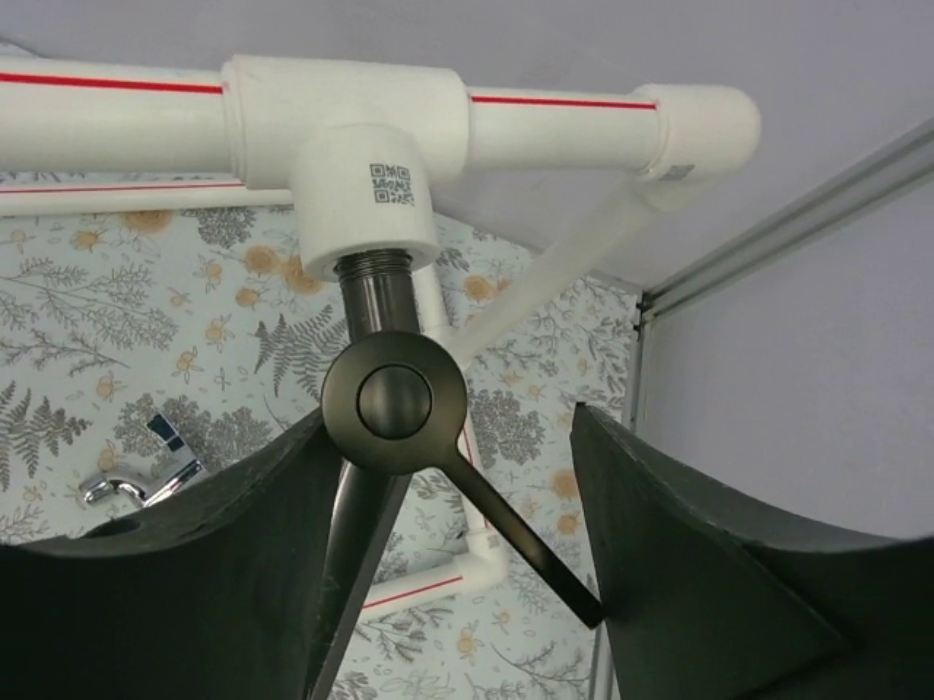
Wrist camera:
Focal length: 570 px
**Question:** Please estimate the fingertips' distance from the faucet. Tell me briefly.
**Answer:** Something like 372 millimeters.

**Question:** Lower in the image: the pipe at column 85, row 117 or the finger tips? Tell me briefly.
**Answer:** In the image, the finger tips appear lower than the pipe at column 85, row 117.

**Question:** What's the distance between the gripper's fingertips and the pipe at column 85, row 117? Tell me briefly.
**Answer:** 110 millimeters from the fingertips.

